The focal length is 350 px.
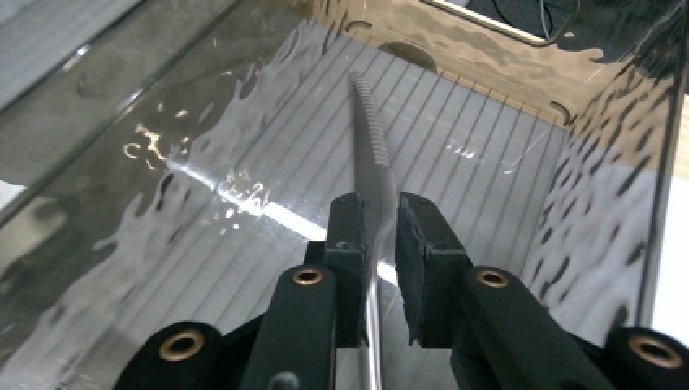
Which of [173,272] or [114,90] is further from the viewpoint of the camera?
[173,272]

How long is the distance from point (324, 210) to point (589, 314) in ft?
0.360

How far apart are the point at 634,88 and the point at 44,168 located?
0.750 feet

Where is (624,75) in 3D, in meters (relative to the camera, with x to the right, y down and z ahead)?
(0.133, -0.057, 0.165)

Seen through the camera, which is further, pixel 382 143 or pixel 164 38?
pixel 382 143

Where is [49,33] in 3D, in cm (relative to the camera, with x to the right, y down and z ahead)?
(-17.4, -9.7, 20.8)

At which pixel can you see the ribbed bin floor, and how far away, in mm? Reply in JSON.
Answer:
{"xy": [202, 268], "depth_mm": 156}

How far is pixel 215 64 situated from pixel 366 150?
82 millimetres

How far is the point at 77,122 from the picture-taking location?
0.119 meters

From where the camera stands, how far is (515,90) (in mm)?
202

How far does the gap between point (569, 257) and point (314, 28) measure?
16.3 cm

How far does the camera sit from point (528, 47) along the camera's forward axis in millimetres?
186

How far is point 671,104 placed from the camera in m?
0.119

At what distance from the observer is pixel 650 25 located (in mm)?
151

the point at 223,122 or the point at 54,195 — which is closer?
the point at 54,195

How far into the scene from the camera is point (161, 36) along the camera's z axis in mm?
134

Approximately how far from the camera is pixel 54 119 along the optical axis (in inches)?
4.37

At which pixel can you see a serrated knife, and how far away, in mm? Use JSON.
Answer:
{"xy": [371, 147], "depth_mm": 179}

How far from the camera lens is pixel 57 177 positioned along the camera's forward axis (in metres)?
0.094
